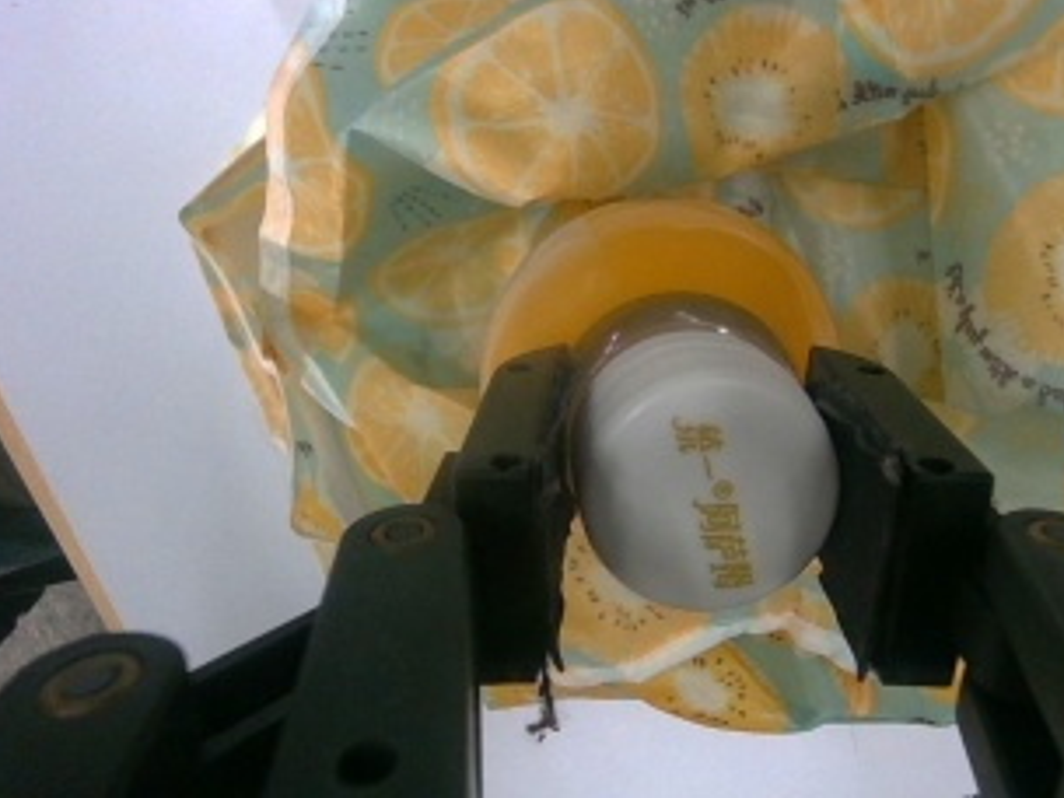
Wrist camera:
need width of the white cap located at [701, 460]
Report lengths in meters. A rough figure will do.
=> Looks like 0.03 meters.
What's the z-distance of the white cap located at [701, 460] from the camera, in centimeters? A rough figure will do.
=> Depth: 9 centimeters.
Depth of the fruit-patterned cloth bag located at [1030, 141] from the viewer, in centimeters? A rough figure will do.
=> Depth: 19 centimeters.
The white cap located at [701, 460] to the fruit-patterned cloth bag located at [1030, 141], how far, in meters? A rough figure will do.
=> Roughly 0.15 meters.
